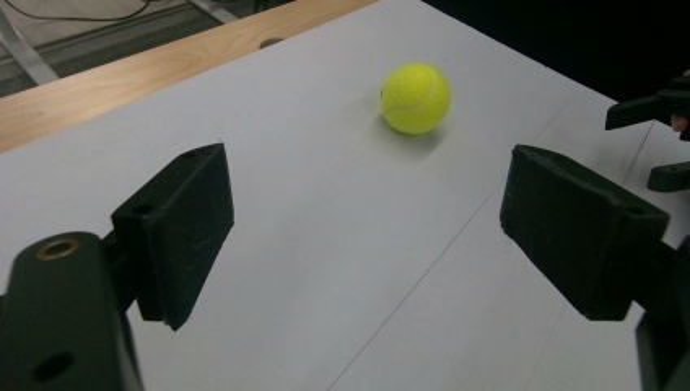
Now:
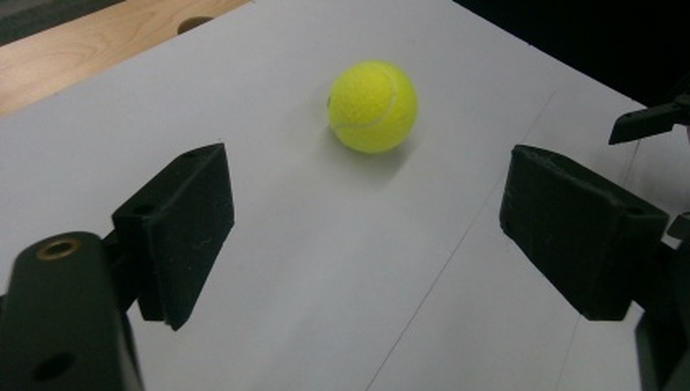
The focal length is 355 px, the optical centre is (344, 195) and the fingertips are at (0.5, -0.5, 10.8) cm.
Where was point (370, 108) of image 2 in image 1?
[415, 94]
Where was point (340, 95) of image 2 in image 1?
[392, 85]
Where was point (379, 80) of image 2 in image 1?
[422, 74]
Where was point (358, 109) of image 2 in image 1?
[406, 95]
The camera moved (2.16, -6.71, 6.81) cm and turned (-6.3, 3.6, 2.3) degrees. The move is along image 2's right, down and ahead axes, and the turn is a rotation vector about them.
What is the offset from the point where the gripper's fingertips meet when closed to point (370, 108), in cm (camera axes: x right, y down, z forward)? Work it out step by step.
In image 1: (415, 94)
Lens distortion: small
With the camera's turn undone = (415, 94) rotated by (6.3, -3.6, -2.3) degrees = (389, 49)
Disparity in y = 49 - 108 = -59 px
Pixels from centre = 49 - 195 = -146 px
Depth = (focal length · move down - pixels from centre · move ahead) / disparity = (355 · (-6.71) - (-146) · 6.81) / (-59) = (-2382.05 - (-994.26)) / (-59) = -1387.79 / (-59) = 23.5 cm
Right of the camera = (x - centre x) · depth / focal length = (370 - 344) · 23.5 / 355 = 1.7 cm
Down from the camera = (y - centre y) · depth / focal length = (108 - 195) · 23.5 / 355 = -5.8 cm
Offset = (right, down, depth) - fingertips = (1.7, -5.8, 23.5) - (0.5, -0.5, 10.8) = (1.2, -5.3, 12.7) cm
Between the fingers? no
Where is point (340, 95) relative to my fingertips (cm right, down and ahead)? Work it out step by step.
In image 1: (392, 85)
Lens distortion: small
With the camera's turn undone = (392, 85) rotated by (6.3, -3.6, -2.3) degrees = (366, 40)
Disparity in y = 40 - 95 = -55 px
Pixels from centre = 40 - 195 = -155 px
Depth = (focal length · move down - pixels from centre · move ahead) / disparity = (355 · (-6.71) - (-155) · 6.81) / (-55) = (-2382.05 - (-1055.55)) / (-55) = -1326.5 / (-55) = 24.1 cm
Right of the camera = (x - centre x) · depth / focal length = (340 - 344) · 24.1 / 355 = -0.3 cm
Down from the camera = (y - centre y) · depth / focal length = (95 - 195) · 24.1 / 355 = -6.8 cm
Offset = (right, down, depth) - fingertips = (-0.3, -6.8, 24.1) - (0.5, -0.5, 10.8) = (-0.8, -6.3, 13.3) cm
Between the fingers? no
